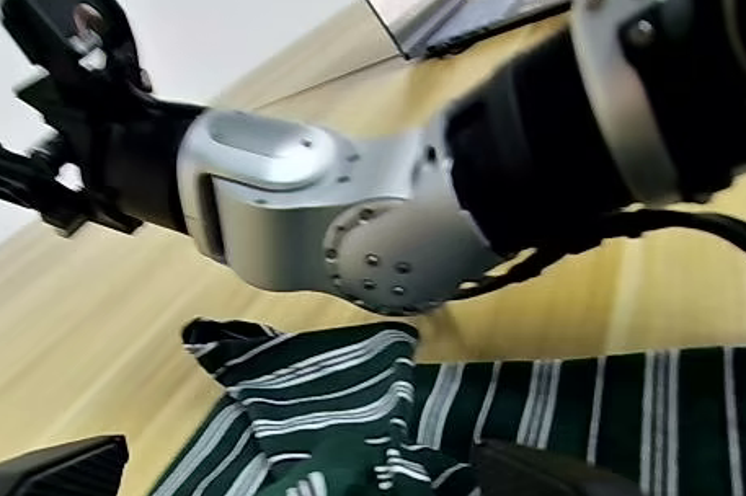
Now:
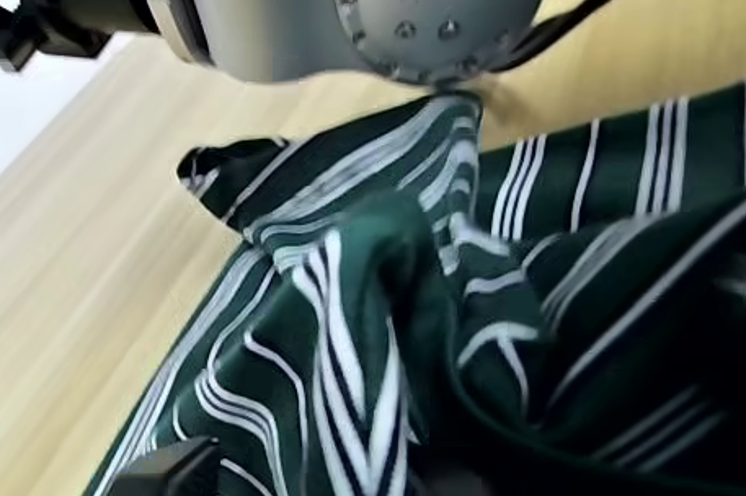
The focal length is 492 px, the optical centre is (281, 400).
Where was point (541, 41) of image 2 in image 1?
[468, 293]
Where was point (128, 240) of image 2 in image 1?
[122, 353]
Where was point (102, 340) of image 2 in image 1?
hidden
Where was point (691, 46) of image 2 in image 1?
[569, 312]
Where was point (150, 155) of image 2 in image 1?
[150, 275]
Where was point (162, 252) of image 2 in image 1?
[153, 373]
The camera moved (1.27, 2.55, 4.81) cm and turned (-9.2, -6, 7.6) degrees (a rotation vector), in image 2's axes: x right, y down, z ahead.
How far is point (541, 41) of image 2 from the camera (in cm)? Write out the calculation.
Same point in image 1: (468, 293)
Lens distortion: small
Corrected for the turn = (468, 293) rotated by (9.2, 6, -7.6) degrees = (519, 169)
Disparity in y = 169 - 41 = 128 px
Pixels from centre = 169 - 400 = -231 px
Depth = (focal length · move down - pixels from centre · move ahead) / disparity = (492 · 2.55 - (-231) · 4.81) / 128 = (1254.6 - (-1111.11)) / 128 = 2365.71 / 128 = 18.5 cm
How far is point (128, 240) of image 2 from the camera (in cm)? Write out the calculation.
Same point in image 1: (122, 353)
Lens distortion: small
Corrected for the turn = (122, 353) rotated by (9.2, 6, -7.6) degrees = (164, 292)
Disparity in y = 292 - 240 = 52 px
Pixels from centre = 292 - 400 = -108 px
Depth = (focal length · move down - pixels from centre · move ahead) / disparity = (492 · 2.55 - (-108) · 4.81) / 52 = (1254.6 - (-519.48)) / 52 = 1774.08 / 52 = 34.1 cm
